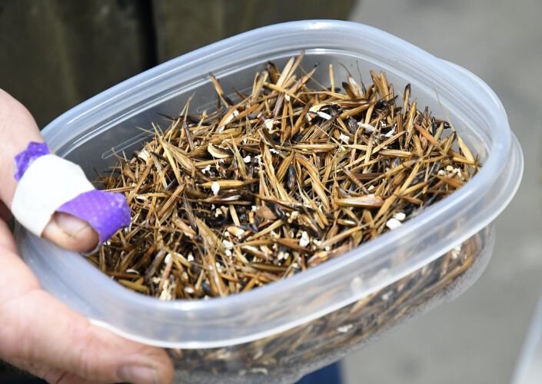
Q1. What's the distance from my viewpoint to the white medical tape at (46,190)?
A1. Looks like 33.1 cm.

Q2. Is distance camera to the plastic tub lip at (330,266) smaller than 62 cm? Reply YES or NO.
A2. YES

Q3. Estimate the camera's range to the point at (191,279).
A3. That's 34.8 cm.

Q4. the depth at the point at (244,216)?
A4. Maybe 36.8 cm.

